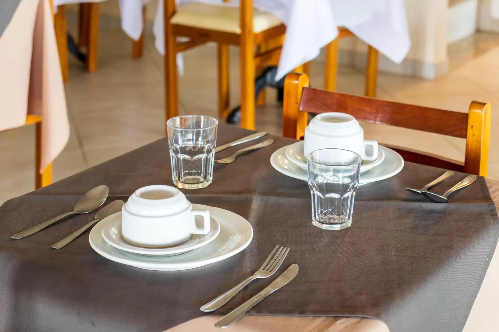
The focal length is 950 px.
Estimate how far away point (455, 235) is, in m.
1.188
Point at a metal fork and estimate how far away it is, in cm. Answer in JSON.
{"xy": [258, 274], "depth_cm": 108.9}
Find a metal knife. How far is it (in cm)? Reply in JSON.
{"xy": [258, 297], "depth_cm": 104.1}
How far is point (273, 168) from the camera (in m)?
1.431
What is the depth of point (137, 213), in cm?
110.4
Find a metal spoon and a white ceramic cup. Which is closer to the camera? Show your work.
Metal spoon: at (79, 209), depth ≈ 125.6 cm
White ceramic cup: at (160, 218), depth ≈ 110.0 cm
Compare the depths: 110.0 < 125.6
Closer to the camera: white ceramic cup
